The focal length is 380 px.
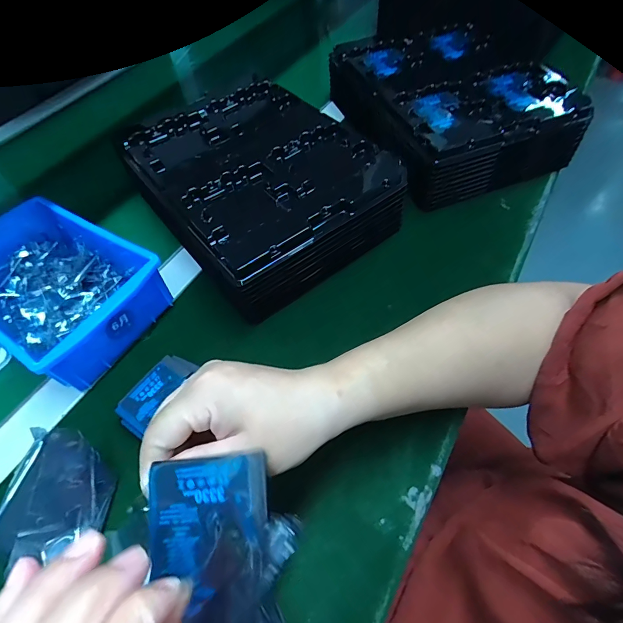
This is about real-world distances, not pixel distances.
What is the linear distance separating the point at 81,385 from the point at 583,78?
0.766 meters

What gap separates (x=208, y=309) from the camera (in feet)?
1.302

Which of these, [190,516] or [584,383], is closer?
[190,516]

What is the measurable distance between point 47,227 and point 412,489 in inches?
17.90

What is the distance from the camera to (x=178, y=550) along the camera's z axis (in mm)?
181

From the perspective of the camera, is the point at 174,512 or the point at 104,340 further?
the point at 104,340

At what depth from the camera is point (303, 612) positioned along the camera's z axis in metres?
0.248

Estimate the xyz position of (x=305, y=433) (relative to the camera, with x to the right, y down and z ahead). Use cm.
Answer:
(-0.3, 6.3, 19.8)

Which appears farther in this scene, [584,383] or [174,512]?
[584,383]

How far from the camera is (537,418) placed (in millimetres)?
278

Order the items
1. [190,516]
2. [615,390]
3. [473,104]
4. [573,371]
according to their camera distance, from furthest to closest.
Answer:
1. [473,104]
2. [573,371]
3. [615,390]
4. [190,516]

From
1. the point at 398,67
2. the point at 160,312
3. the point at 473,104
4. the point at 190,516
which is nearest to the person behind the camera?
the point at 190,516

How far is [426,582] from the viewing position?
0.316m

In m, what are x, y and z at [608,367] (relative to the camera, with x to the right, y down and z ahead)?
(0.177, 0.033, 0.229)

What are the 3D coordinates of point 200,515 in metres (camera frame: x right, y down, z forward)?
(-0.053, 0.098, 0.183)

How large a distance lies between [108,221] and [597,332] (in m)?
0.516

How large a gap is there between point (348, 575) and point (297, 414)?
0.141 meters

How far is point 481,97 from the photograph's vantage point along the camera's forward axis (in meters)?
0.439

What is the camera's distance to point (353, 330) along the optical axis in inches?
14.87

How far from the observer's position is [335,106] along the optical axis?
597 millimetres

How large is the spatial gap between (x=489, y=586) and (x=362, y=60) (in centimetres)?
59.0

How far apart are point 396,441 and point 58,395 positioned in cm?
29.8

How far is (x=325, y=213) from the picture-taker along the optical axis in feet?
1.174
